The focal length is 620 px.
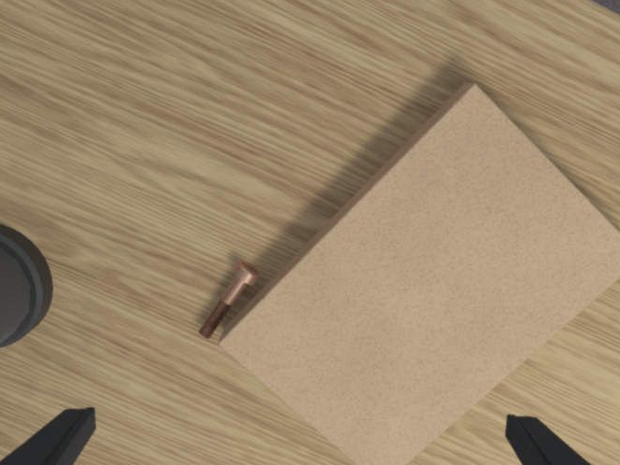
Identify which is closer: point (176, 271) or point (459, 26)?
point (459, 26)

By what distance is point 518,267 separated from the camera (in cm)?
40.4

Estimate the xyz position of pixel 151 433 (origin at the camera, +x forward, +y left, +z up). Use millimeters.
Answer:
(476, 122, -155)

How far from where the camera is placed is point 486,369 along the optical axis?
421 millimetres

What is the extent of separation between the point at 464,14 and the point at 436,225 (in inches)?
5.35

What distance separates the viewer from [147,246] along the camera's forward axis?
441 mm

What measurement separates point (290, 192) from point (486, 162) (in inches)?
5.16

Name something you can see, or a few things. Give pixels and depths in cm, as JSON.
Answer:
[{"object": "box", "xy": [429, 287], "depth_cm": 40.9}, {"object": "bolt", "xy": [230, 296], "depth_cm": 43.3}]

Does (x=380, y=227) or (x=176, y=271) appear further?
(x=176, y=271)

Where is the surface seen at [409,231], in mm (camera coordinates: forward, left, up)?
(401, -64, 1)

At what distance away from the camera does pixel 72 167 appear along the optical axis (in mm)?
430

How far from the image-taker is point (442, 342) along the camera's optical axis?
1.371 feet

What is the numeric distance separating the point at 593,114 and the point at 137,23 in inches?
12.00

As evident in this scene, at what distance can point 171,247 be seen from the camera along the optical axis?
441 millimetres

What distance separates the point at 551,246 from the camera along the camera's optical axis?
401mm

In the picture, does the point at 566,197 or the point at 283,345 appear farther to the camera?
the point at 283,345

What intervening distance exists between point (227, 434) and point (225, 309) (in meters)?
0.107

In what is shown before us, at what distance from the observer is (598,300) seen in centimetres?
44.1
